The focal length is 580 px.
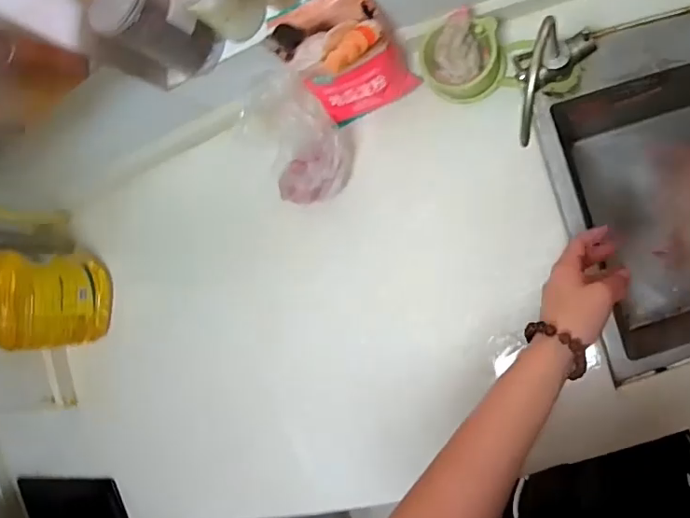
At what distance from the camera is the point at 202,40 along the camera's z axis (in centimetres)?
65.4

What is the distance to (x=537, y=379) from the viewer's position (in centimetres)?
43.9

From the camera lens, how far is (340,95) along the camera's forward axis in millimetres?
712

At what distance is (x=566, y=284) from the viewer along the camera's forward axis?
485mm

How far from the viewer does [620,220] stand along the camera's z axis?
0.852 metres
